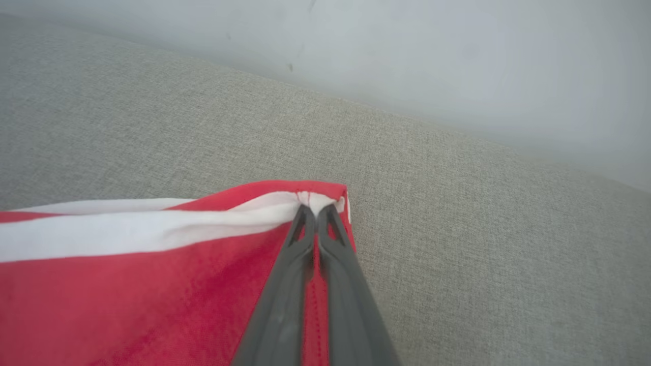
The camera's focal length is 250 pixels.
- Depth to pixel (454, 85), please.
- 306 mm
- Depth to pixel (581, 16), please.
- 212 mm
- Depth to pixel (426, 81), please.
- 312 mm
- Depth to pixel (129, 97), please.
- 188 mm
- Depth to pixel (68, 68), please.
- 200 mm
